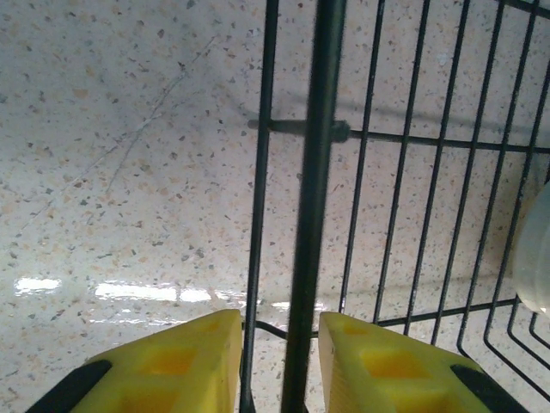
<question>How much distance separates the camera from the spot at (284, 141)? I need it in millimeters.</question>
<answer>177 millimeters</answer>
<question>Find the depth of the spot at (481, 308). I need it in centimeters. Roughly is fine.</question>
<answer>26 centimeters</answer>
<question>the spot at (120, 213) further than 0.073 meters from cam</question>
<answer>yes</answer>
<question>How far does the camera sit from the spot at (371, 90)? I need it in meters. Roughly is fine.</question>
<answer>0.18 meters</answer>
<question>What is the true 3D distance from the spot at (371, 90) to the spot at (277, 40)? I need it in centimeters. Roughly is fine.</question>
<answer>6 centimeters</answer>
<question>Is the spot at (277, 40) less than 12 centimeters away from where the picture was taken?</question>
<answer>no</answer>
